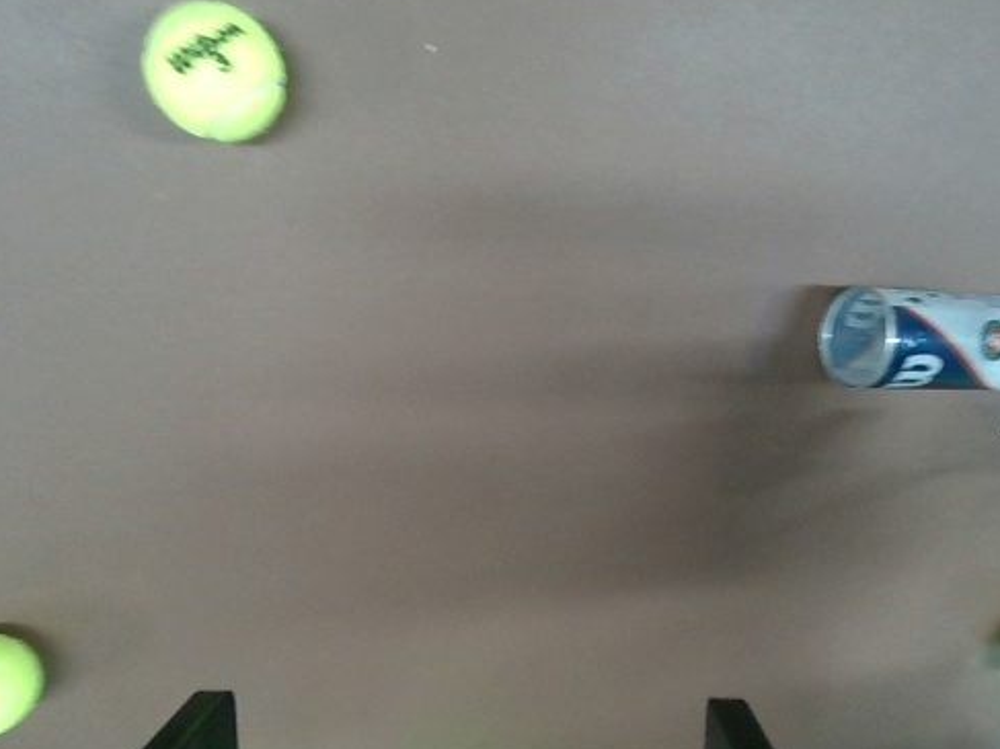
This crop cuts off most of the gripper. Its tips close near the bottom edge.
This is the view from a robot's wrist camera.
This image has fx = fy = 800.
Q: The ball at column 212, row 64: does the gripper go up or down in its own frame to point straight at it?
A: up
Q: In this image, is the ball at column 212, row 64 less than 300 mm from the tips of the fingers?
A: nope
